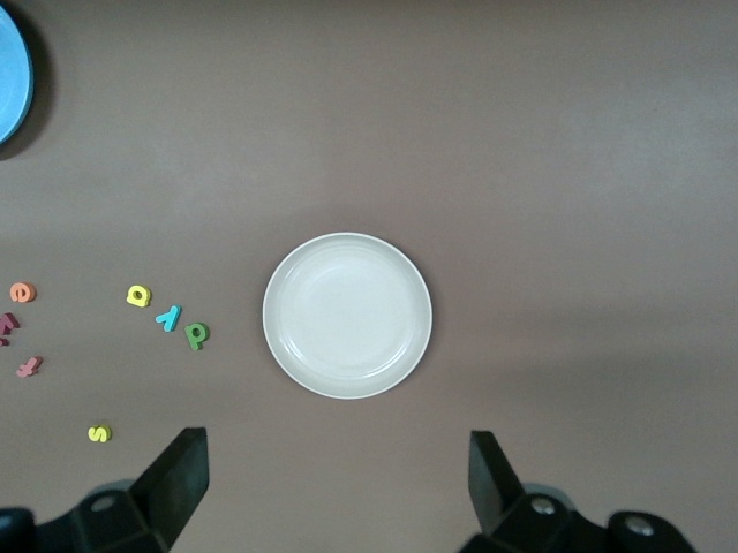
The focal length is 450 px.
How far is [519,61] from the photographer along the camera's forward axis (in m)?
0.502

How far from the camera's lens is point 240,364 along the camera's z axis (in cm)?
56.3

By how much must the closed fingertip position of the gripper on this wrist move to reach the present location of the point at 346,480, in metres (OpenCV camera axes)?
(-0.022, 0.202, 0.410)

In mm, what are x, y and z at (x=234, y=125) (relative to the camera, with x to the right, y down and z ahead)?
(-163, -182, 526)

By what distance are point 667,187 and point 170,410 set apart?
0.666 metres

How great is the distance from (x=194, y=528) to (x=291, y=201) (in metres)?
0.455

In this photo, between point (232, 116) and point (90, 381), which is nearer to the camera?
point (232, 116)

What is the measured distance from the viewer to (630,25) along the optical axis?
0.491 metres

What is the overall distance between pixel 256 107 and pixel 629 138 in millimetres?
432

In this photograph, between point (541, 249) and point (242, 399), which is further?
point (242, 399)

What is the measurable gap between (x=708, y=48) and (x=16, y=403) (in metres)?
0.946

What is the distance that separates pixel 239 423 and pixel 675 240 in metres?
0.576

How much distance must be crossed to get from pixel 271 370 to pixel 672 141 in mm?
545

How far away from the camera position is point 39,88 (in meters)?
0.534

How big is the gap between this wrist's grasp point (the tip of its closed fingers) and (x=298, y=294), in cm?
38.7

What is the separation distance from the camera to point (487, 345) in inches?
21.34

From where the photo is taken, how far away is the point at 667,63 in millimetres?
494

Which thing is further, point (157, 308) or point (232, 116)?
point (157, 308)

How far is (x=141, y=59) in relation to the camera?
0.523 meters

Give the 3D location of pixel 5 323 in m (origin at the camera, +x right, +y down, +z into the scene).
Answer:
(-0.468, 0.057, 0.564)

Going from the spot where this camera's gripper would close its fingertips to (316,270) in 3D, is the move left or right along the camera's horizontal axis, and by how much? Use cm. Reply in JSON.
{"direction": "left", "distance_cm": 5.6}

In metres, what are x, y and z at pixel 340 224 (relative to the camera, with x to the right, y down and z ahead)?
(-0.037, -0.065, 0.534)

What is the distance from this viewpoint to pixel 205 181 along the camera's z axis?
1.760ft

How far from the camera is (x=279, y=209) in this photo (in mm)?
536

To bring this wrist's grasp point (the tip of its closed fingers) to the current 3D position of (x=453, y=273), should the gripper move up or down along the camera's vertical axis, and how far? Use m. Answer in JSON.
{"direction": "up", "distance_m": 0.065}
